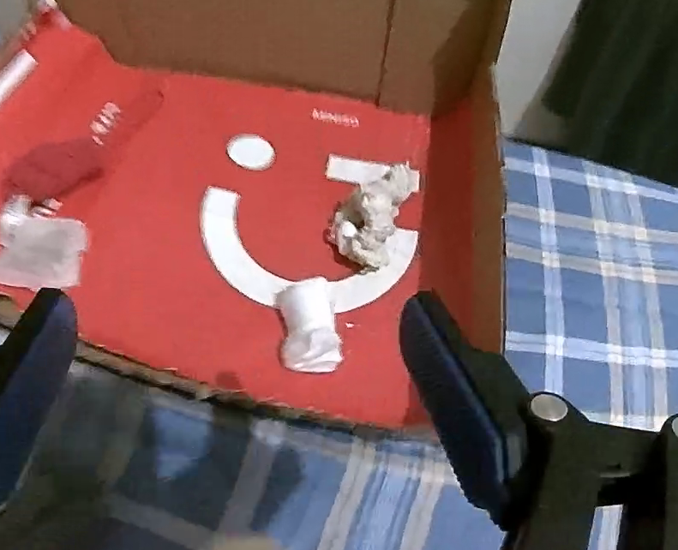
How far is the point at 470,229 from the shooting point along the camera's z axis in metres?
0.31

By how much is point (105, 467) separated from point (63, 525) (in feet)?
0.13

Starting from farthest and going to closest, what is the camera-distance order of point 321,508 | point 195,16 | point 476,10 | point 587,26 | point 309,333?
point 587,26
point 195,16
point 476,10
point 309,333
point 321,508

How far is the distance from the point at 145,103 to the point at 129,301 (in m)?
0.18

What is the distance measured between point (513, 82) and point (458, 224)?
113.0cm

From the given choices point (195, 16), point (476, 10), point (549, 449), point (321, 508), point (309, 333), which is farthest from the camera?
point (195, 16)

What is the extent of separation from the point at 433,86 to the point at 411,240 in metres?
0.13

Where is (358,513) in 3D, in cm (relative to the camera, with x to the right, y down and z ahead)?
(1.4, 11.8, 24.3)

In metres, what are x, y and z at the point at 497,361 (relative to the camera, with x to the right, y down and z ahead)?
(0.029, 0.017, 0.093)

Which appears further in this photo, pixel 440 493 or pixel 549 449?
pixel 440 493

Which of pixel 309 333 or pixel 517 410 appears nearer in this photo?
pixel 517 410

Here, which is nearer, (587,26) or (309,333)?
(309,333)

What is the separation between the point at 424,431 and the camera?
0.751ft

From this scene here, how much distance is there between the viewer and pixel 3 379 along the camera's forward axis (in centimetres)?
7.3

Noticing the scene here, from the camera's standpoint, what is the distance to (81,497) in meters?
0.23

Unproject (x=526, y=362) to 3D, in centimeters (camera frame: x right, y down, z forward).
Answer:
(11.2, 5.6, 30.1)

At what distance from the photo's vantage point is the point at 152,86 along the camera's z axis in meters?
0.39

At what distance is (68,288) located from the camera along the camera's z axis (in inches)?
11.10

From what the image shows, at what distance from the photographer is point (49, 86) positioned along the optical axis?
347mm

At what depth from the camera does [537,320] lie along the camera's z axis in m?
0.32

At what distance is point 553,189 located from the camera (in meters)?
0.39

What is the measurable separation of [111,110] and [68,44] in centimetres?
7.6
